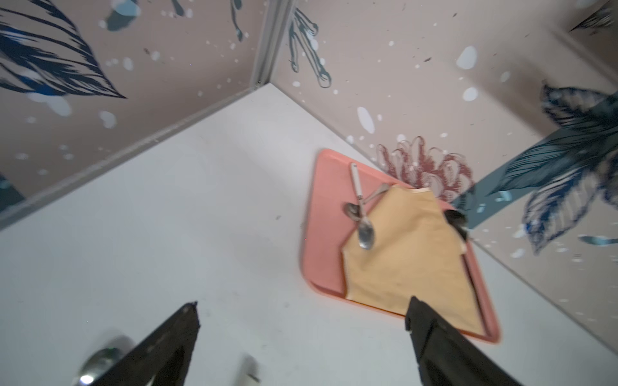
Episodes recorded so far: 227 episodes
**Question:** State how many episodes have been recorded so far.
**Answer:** 227 episodes

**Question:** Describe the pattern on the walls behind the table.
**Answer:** The walls have a pale beige-pink background with dark blue and teal leaf shapes and scattered white spots.

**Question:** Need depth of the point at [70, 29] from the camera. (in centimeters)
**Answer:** 21.7

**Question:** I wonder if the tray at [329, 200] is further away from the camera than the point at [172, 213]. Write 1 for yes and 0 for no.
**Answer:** 1

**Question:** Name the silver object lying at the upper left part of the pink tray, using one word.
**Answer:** Spoon

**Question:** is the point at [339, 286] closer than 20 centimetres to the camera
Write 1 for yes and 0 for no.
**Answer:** 0

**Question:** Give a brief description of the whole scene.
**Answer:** A white table stands in a corner between two walls decorated with leaves and spots. A pink tray on it holds a tan cloth or napkin-like sheet and some metal utensils. Two dark gripper fingers show at the bottom edge, with a blurry shiny metal object near the left one.

